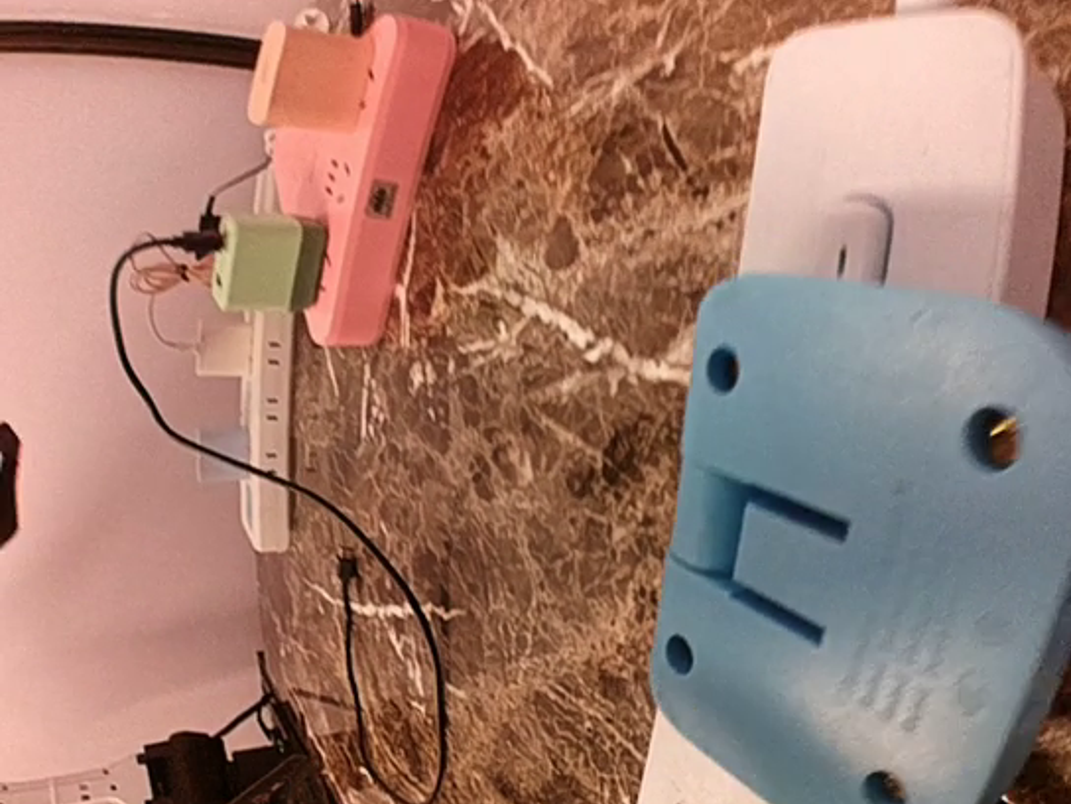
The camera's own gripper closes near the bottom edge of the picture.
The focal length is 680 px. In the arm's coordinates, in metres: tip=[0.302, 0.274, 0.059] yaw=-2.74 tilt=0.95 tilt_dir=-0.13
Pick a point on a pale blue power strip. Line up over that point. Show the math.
Pale blue power strip: at (881, 578)
Spot straight below the gripper: (717, 758)
Offset right in the image ≈ 0.039 m
Offset up in the image ≈ 0.041 m
Image right, in the arm's axes = (cos(yaw), sin(yaw)) = (cos(-2.74), sin(-2.74)) = (-0.920, -0.391)
Image up, in the arm's axes = (-sin(yaw), cos(yaw)) = (0.391, -0.920)
Move = offset right × image right + offset up × image up = 0.039 × (-0.920, -0.391) + 0.041 × (0.391, -0.920) = (-0.020, -0.053) m
Goal = tip + move = (0.302, 0.274) + (-0.020, -0.053) = (0.282, 0.221) m
Length of the move = √((-0.020)² + (-0.053)²) = 0.057 m
Already lined up (within 0.02 m)? 0.057 ≥ 0.02, so no
